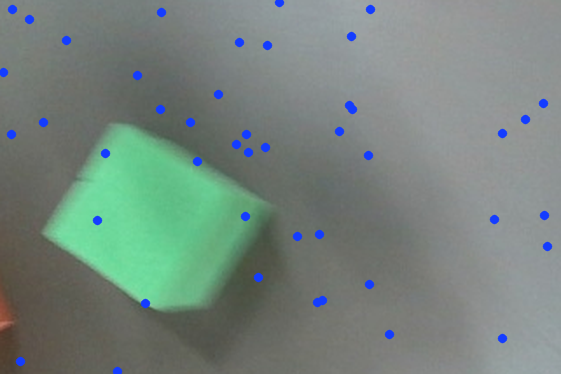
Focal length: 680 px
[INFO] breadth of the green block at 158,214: 2.5 inches
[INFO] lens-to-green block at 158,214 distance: 11.3 inches
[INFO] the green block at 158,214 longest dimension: 3.5 inches
